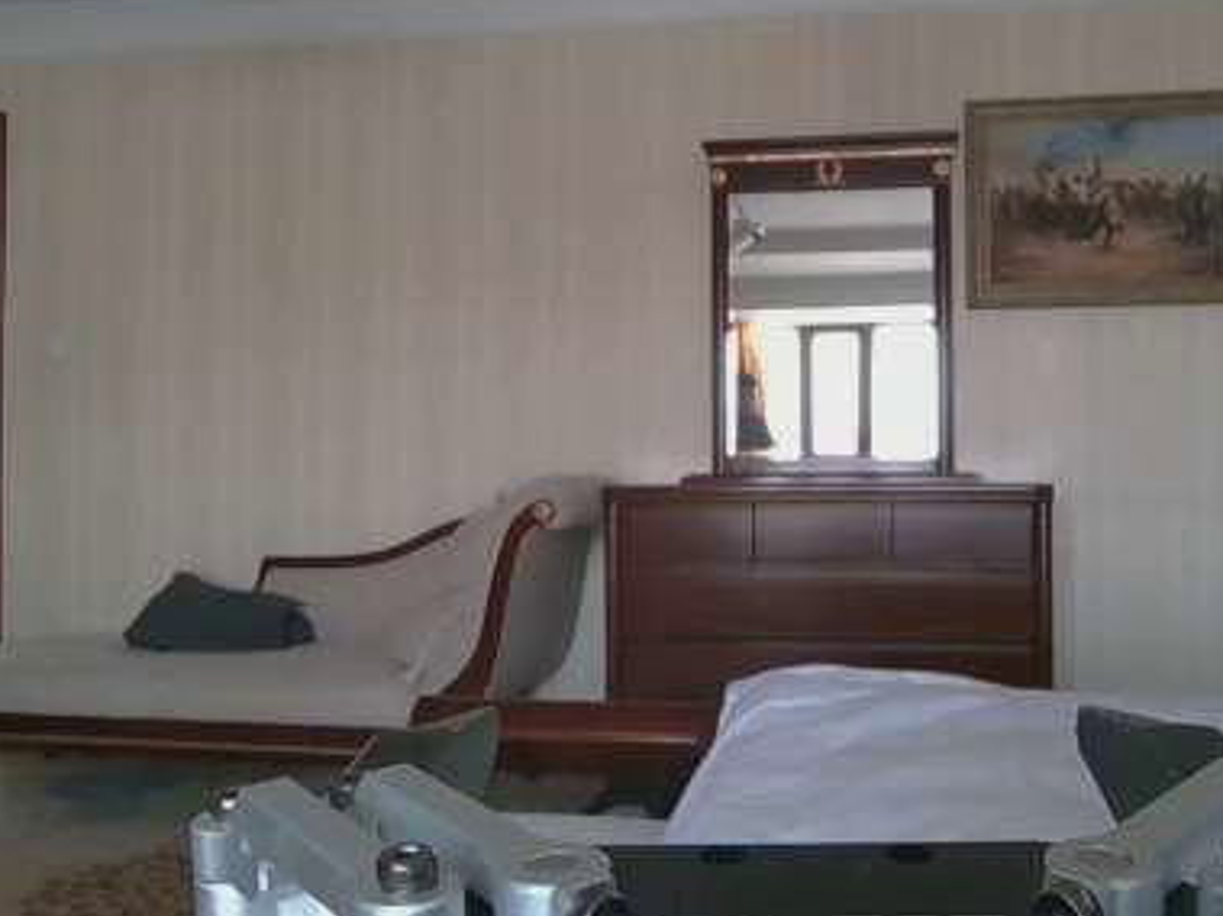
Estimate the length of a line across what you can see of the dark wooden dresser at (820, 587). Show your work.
Real size ≈ 109.0 cm
Edge pixels: (609, 591), (1051, 583)
Apparent size = √((1051 - 609)² + (591 - 583)²) = 442 px
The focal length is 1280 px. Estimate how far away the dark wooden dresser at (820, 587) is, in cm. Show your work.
Depth = focal length × real size / apparent size = 1280 × 109.0 / 442 = 315.7 cm
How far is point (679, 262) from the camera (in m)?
3.64
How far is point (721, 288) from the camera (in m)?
3.57
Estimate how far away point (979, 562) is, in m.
3.10
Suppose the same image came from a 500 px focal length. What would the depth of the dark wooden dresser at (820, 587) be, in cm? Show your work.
Depth = focal length × real size / apparent size = 500 × 109.0 / 442 = 123.3 cm
